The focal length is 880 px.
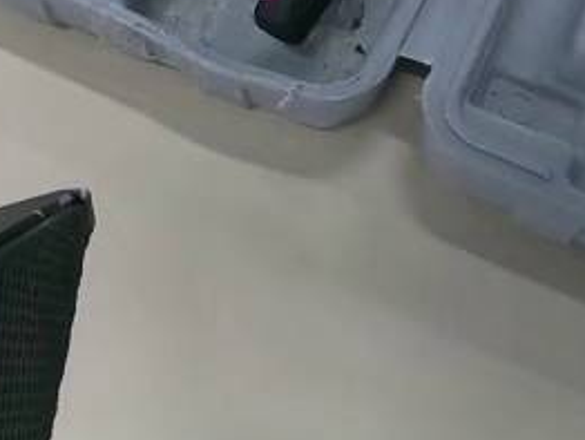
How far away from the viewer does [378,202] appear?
0.684ft

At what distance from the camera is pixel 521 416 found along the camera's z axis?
0.192 metres

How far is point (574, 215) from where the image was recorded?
0.183m

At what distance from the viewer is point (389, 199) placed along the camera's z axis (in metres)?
0.209

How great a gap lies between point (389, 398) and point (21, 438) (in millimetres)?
122

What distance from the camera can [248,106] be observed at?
0.212 m

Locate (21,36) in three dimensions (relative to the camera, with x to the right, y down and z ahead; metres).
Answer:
(-0.070, -0.047, 0.226)

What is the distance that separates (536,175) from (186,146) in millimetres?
83

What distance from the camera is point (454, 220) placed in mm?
207

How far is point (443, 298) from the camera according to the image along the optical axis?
201mm

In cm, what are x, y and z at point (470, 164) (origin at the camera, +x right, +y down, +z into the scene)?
(3.8, -1.2, 18.9)

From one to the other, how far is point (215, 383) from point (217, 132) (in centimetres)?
6.0

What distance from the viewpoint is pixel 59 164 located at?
213 mm

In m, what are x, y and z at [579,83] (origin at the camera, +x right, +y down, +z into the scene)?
(0.069, -0.033, 0.210)

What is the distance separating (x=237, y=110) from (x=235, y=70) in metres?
0.019

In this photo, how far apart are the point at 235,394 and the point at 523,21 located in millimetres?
112

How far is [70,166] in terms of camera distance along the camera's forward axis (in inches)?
8.36

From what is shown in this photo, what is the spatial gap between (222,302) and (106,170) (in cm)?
4.3
